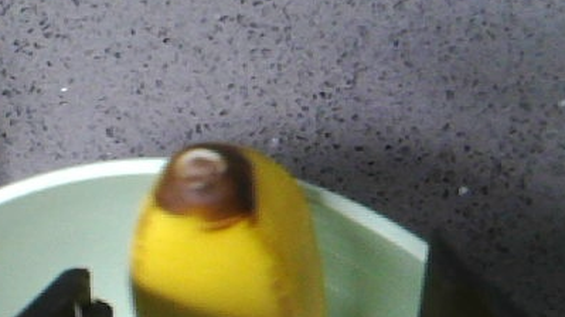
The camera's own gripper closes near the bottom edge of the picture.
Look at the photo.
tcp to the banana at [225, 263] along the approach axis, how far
6 millimetres.
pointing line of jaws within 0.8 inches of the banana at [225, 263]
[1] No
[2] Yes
2
